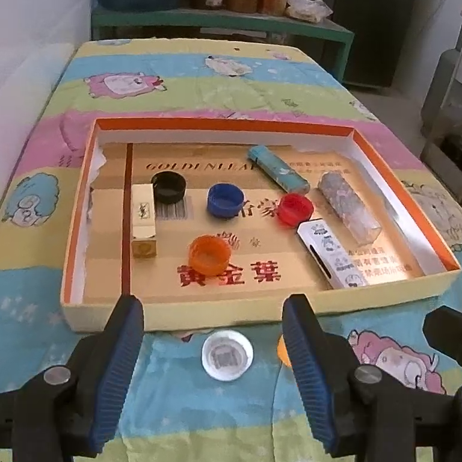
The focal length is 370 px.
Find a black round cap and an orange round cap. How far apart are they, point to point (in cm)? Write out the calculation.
Black round cap: pixel (169, 187), depth ~ 31.6 cm
Orange round cap: pixel (209, 252), depth ~ 27.1 cm
Difference across the image ~ 6.2 cm
Depth difference = 31.6 - 27.1 = 4.5 cm
Distance = sqrt(difference across the image**2 + depth difference**2) = sqrt(6.2**2 + 4.5**2) = 7.7 cm
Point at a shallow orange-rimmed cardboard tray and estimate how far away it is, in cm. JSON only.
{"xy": [390, 192], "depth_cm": 34.8}
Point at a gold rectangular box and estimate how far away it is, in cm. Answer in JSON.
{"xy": [144, 220], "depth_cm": 26.9}
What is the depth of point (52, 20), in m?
0.476
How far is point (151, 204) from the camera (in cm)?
28.1
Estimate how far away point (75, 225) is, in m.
0.248
